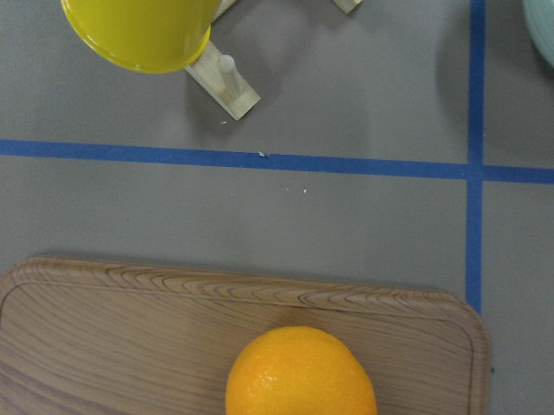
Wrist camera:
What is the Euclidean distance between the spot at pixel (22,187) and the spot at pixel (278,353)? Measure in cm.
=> 19.2
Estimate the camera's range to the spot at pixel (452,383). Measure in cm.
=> 23.5
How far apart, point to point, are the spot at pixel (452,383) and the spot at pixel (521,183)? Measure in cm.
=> 13.2
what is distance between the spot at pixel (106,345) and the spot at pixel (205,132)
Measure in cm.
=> 14.2
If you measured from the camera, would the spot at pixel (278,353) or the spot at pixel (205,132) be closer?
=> spot at pixel (278,353)
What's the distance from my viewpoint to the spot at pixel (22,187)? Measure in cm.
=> 25.5
